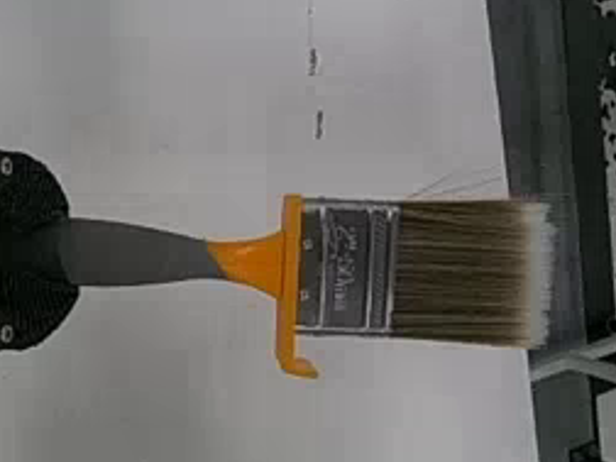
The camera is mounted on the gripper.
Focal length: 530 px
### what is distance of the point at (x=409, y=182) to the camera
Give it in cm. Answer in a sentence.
I'd say 35.9 centimeters.

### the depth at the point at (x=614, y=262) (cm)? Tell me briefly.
Close to 161.7 centimeters.

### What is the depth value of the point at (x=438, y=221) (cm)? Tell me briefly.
Somewhere near 18.7 centimeters.

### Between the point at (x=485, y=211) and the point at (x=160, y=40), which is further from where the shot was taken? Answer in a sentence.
The point at (x=160, y=40) is the farther one.

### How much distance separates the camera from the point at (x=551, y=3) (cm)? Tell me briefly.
Estimated at 145.9 centimeters.

